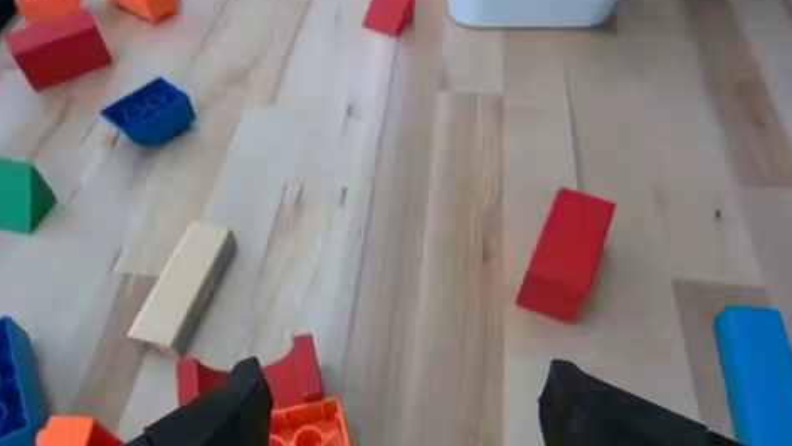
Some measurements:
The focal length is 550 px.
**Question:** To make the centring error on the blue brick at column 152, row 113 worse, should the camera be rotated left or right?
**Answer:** right

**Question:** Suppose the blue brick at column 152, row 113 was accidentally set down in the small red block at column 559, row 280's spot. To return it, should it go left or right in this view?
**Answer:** left

